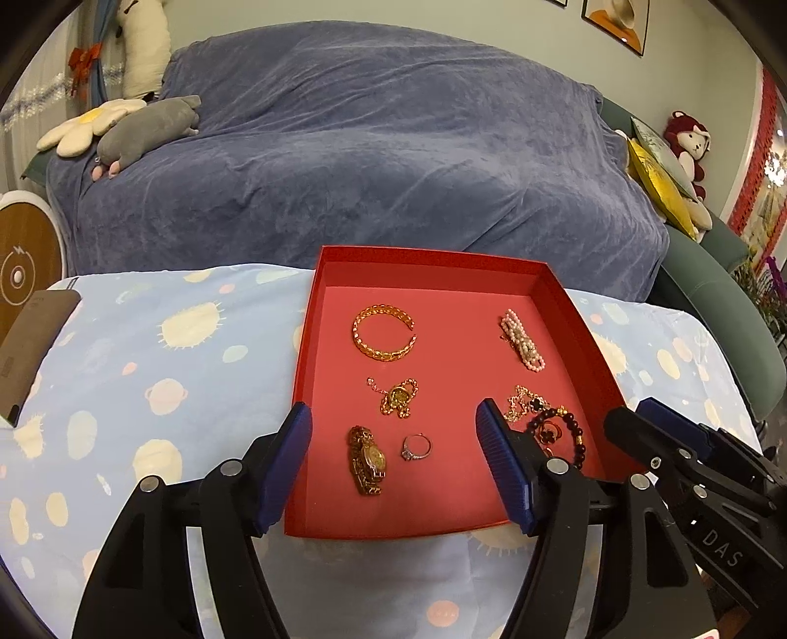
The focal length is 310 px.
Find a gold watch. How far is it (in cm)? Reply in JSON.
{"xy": [367, 460], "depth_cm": 17.8}
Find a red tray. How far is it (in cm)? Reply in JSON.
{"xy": [423, 261], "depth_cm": 29.5}
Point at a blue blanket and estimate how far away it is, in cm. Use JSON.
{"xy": [369, 148], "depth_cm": 67.7}
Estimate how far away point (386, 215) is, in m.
0.69
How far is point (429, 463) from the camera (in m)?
0.20
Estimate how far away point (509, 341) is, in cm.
28.5
